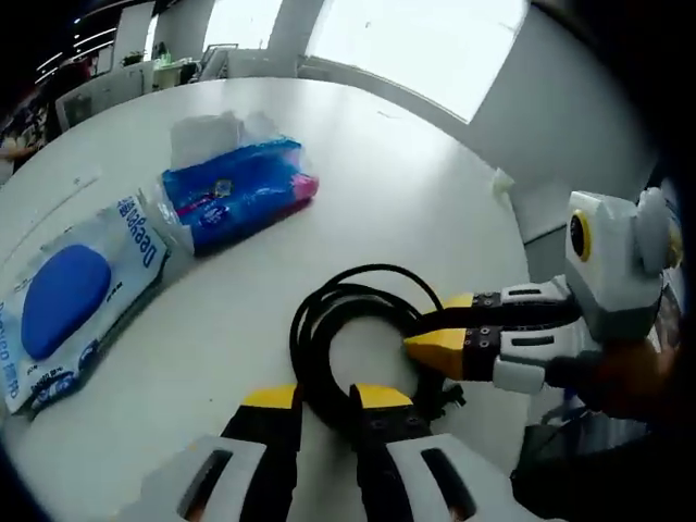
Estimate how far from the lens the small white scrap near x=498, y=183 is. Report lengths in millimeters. roughly 516 millimeters
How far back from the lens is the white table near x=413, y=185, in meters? roughly 0.310 meters
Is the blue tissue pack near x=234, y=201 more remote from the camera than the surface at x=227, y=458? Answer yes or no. yes
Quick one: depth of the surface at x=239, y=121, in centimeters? roughly 14.8 centimeters
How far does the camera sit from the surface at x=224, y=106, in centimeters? roughly 34.7 centimeters
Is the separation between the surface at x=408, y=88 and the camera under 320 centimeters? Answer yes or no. yes
